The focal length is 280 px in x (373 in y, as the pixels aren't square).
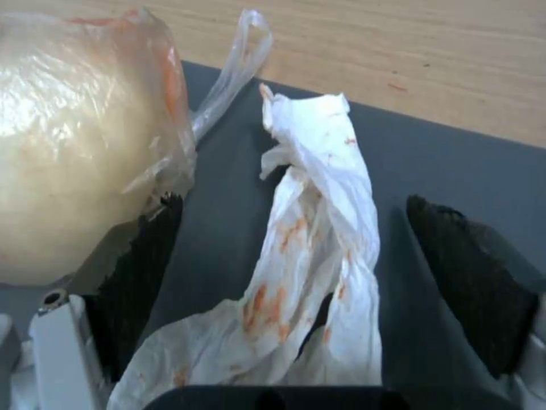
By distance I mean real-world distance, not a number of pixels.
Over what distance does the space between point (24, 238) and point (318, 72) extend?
153 mm

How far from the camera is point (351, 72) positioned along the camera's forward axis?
17.2 cm

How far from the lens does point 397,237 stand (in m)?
0.12

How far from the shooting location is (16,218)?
0.247ft

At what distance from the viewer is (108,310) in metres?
0.07

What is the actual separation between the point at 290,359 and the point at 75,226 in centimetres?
7.2

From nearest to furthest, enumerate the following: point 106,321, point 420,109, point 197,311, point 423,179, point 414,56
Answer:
point 106,321
point 197,311
point 423,179
point 420,109
point 414,56

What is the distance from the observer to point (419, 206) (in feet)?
0.36

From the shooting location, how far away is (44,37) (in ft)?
0.24

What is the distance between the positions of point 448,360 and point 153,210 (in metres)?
0.11

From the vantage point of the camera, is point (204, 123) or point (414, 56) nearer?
point (204, 123)

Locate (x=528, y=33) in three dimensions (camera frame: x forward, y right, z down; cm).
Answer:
(19.6, 18.1, -9.1)

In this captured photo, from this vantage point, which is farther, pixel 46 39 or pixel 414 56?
pixel 414 56

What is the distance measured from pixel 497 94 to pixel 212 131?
0.540 ft

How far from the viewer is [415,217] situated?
110 mm

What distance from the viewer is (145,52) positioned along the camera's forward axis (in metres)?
0.10

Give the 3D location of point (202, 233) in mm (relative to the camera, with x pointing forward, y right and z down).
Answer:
(112, -29, 9)
